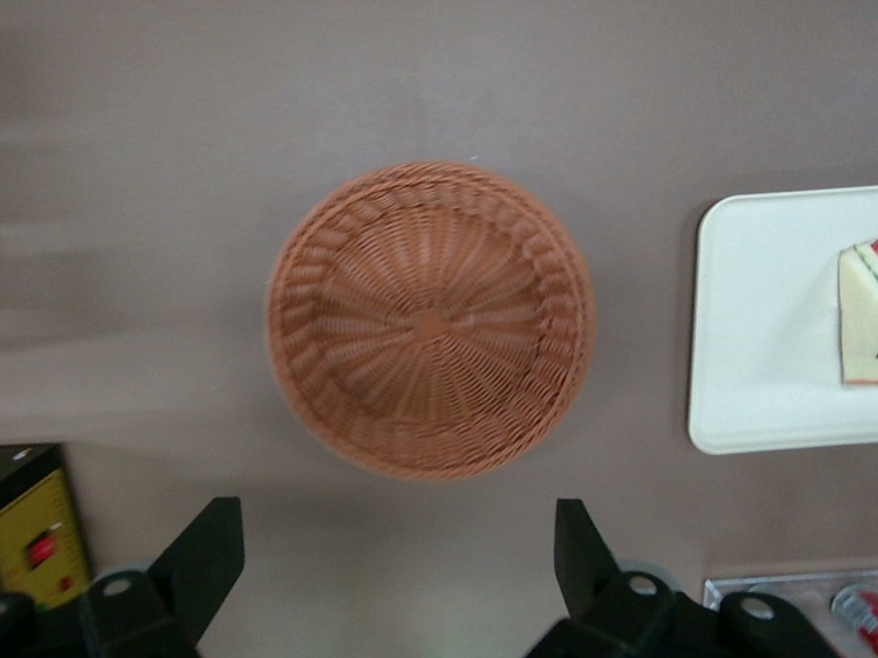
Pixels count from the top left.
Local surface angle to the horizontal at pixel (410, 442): 54°
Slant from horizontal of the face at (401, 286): 3°
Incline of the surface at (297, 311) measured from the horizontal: 60°
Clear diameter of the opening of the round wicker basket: 0.273 m
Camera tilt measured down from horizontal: 76°
